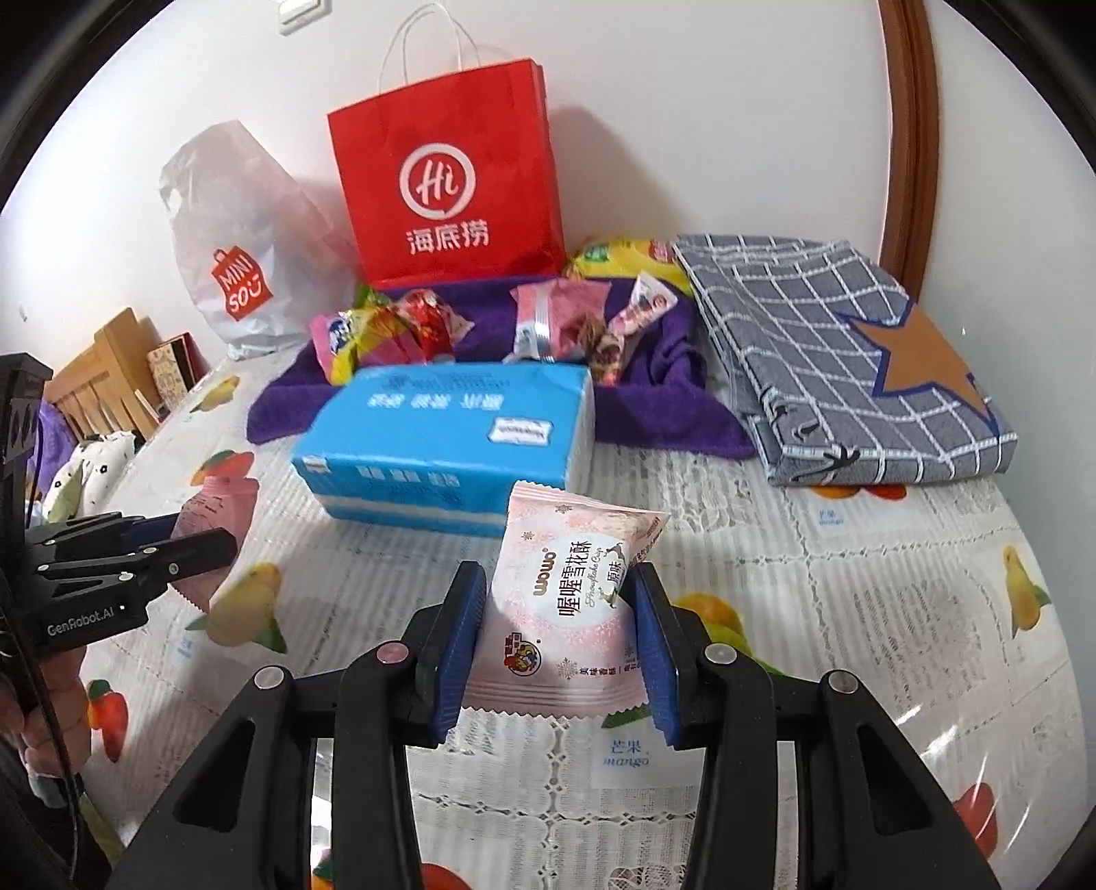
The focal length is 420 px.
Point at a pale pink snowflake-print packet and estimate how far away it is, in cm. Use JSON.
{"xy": [557, 634], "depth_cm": 9.8}
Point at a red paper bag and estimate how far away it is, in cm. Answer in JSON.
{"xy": [446, 165], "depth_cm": 32.9}
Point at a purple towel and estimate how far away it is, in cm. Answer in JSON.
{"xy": [659, 406], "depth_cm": 24.2}
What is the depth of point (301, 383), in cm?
31.1
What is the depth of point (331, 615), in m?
0.19
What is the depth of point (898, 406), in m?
0.24
